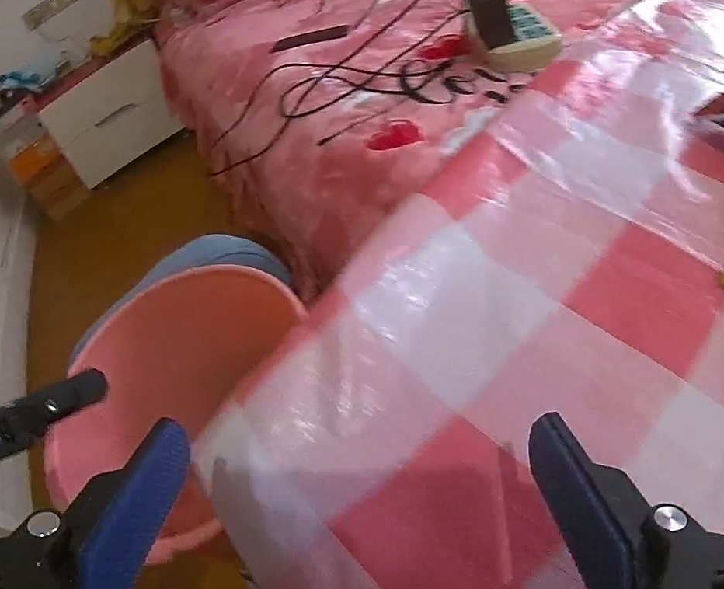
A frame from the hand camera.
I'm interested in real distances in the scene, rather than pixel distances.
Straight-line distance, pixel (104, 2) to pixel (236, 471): 7 ft.
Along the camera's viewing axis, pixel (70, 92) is 5 ft out.
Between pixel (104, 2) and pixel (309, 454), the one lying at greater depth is pixel (104, 2).
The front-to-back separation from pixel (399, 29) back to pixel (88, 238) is 3 ft.
